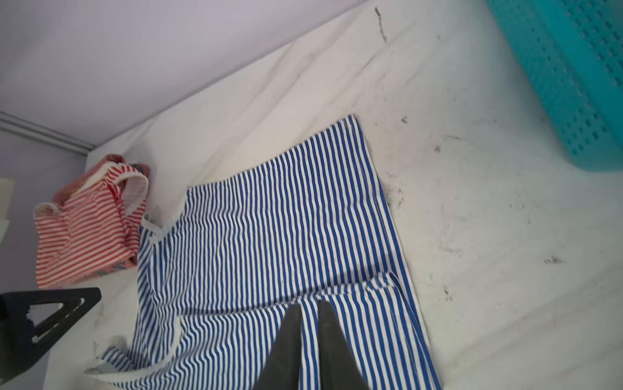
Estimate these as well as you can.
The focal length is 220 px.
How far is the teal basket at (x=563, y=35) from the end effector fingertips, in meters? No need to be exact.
approximately 0.26 m
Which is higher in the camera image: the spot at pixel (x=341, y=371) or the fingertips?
the fingertips
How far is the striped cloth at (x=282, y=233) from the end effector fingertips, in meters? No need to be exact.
approximately 0.24 m
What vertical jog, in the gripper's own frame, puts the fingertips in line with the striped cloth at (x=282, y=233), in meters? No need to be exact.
0.12 m down
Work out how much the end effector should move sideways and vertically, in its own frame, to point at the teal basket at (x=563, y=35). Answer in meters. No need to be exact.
0.19 m right, 0.11 m up
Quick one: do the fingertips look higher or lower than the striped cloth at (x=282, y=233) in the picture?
lower
